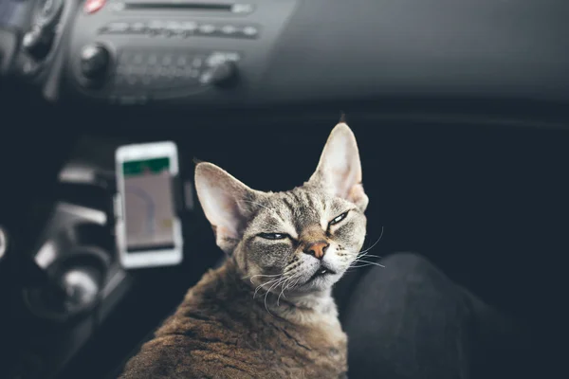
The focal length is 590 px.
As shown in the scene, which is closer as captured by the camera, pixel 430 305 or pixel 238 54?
pixel 430 305

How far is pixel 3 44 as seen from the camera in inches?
38.9

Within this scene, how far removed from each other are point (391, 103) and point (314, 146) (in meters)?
0.11

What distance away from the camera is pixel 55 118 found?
1.02m

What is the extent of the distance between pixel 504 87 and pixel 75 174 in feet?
2.38

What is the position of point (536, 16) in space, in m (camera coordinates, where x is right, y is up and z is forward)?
(0.30, 0.21, 0.71)

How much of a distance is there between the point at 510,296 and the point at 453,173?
0.17 metres

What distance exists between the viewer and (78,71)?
0.94 m

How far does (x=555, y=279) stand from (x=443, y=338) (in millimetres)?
185

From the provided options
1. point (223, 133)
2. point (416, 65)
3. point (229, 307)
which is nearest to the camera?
point (229, 307)

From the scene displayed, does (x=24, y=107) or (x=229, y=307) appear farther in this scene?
(x=24, y=107)

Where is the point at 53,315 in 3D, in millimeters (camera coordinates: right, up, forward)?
(-341, -186, 876)

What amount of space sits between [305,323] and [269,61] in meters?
0.39

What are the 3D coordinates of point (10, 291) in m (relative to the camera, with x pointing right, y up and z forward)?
(-0.39, -0.15, 0.85)

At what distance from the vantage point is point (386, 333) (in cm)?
65

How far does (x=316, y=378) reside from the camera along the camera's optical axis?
0.57 meters

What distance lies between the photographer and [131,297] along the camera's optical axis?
2.92ft

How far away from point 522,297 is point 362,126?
0.29 metres

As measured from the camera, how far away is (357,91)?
763mm

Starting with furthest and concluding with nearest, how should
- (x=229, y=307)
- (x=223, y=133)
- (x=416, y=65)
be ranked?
(x=223, y=133) → (x=416, y=65) → (x=229, y=307)

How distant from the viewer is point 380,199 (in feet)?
2.41

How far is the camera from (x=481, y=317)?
709mm

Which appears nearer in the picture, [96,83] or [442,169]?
[442,169]
